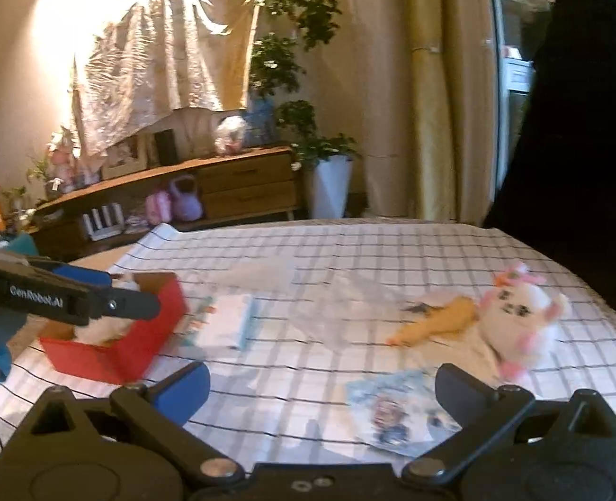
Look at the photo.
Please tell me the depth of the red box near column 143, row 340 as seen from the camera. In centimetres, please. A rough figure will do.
41 cm

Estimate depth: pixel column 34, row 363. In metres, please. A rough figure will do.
0.41 m

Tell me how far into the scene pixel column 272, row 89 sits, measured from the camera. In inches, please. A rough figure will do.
73 in

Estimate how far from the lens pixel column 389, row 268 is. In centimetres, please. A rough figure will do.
57 cm

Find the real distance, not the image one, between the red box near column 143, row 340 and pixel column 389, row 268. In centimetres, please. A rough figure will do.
40 cm

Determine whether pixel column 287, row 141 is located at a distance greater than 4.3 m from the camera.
nope

